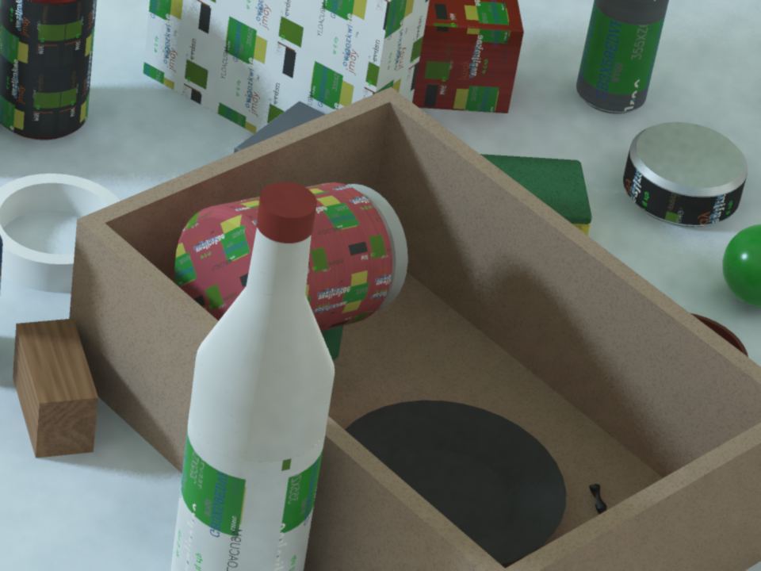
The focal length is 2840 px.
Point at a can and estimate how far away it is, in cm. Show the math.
Location: (685, 174)
Endpoints: (627, 160), (742, 188)
Size in pixels = √((742 - 627)² + (188 - 160)²) = 118 px
True size ≈ 8.3 cm
Depth = focal length × true size / size in pixels = 2840 × 8.3 / 118 = 199.8 cm
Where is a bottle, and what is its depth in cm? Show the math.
Location: (258, 409)
Endpoints: (194, 372), (332, 389)
Size in pixels = √((332 - 194)² + (389 - 372)²) = 139 px
True size ≈ 7.5 cm
Depth = focal length × true size / size in pixels = 2840 × 7.5 / 139 = 153.2 cm
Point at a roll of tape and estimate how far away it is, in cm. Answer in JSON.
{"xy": [39, 199], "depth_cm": 191.3}
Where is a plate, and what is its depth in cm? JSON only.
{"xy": [471, 471], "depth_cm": 176.6}
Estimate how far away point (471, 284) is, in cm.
186.8
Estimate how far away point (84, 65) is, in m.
1.956
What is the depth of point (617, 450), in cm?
180.4
